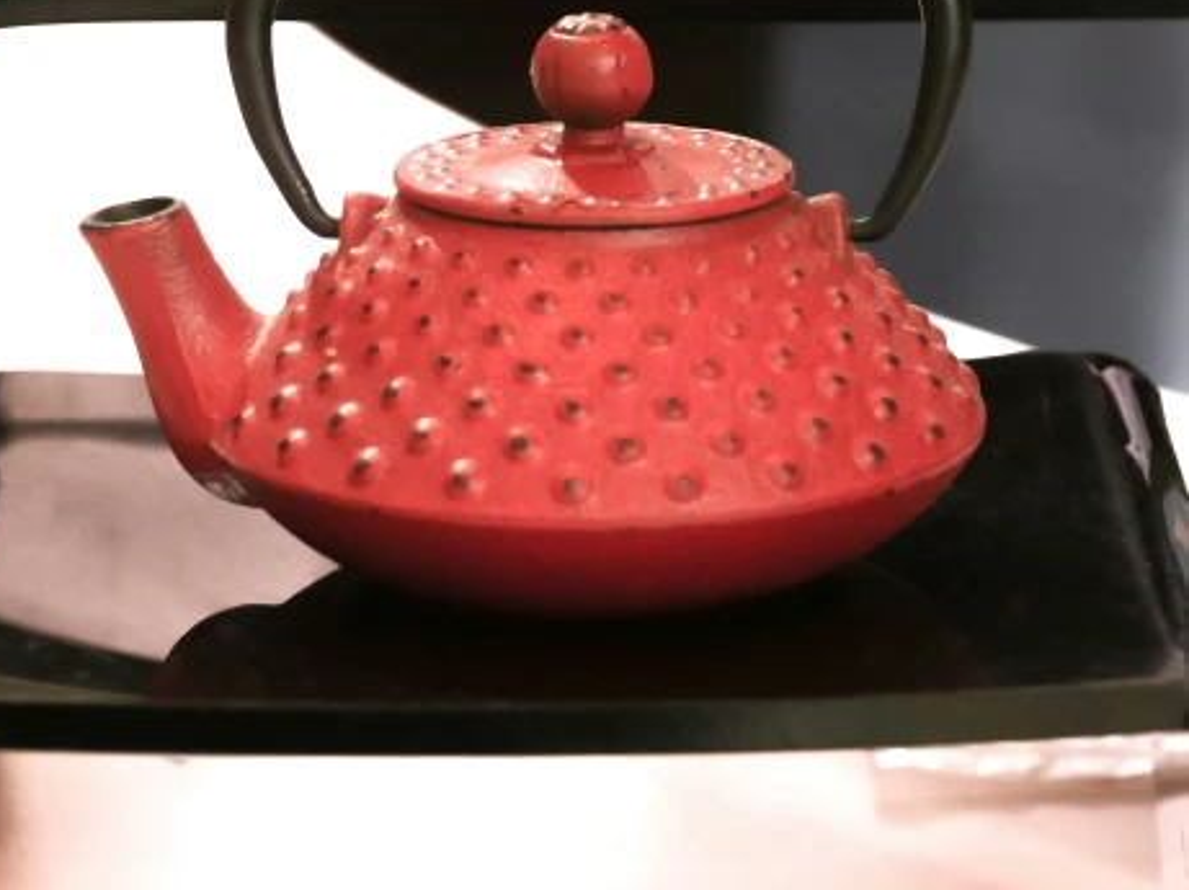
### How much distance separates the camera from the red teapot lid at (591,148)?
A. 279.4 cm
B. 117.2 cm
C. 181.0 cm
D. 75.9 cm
D. 75.9 cm

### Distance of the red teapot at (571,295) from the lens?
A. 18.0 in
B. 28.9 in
B. 28.9 in

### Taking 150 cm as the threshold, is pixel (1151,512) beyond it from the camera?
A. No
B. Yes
A. No

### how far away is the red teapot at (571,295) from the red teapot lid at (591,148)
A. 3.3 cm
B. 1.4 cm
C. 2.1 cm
A. 3.3 cm

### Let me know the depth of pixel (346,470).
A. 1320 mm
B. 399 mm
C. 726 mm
C. 726 mm

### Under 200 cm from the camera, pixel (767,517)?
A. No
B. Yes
B. Yes

